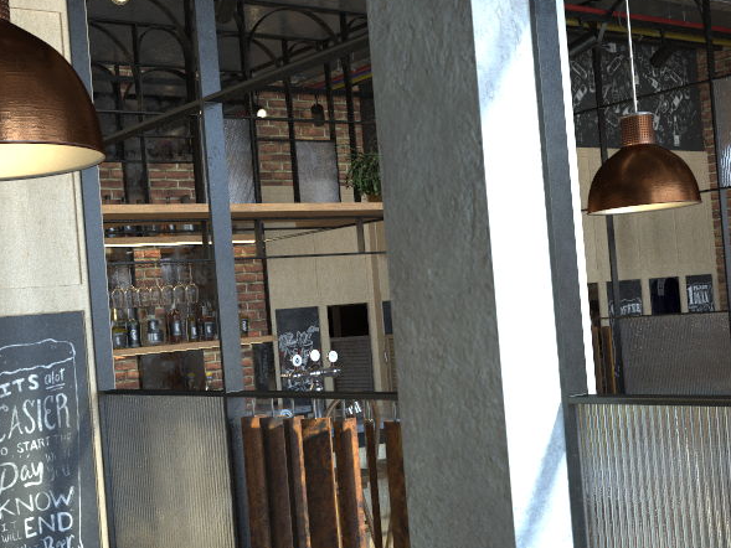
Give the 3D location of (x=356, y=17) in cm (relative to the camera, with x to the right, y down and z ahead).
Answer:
(-6, -149, 647)

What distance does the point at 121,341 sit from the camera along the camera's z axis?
671cm

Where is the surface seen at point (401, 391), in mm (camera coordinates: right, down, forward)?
(58, 192, 1806)

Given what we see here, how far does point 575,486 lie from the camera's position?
1715 millimetres

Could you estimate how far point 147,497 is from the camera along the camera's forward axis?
2.74 metres

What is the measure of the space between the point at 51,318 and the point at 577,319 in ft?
5.21

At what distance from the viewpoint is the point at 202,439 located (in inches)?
99.5

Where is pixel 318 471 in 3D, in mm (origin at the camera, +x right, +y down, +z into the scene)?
(-96, 402, 2216)

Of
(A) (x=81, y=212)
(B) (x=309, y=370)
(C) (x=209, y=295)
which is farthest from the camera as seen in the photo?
(C) (x=209, y=295)

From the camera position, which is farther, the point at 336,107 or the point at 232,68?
the point at 336,107

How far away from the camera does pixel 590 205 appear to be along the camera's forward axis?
3831 millimetres

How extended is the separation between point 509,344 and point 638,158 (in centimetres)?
223

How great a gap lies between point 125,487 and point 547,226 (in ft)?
5.09

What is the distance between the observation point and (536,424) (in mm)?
1686

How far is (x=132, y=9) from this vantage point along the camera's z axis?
19.3ft

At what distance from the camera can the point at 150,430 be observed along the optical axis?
2711 millimetres

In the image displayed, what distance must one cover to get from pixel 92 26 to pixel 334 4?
4.51 ft

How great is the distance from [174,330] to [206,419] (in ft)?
15.1

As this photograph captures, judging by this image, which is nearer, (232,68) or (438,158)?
(438,158)

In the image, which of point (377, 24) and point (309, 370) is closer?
point (377, 24)

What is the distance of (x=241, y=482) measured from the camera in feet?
7.97

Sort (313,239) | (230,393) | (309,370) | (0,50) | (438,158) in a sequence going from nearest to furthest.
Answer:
(0,50), (438,158), (230,393), (309,370), (313,239)

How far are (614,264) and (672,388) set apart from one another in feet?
2.63
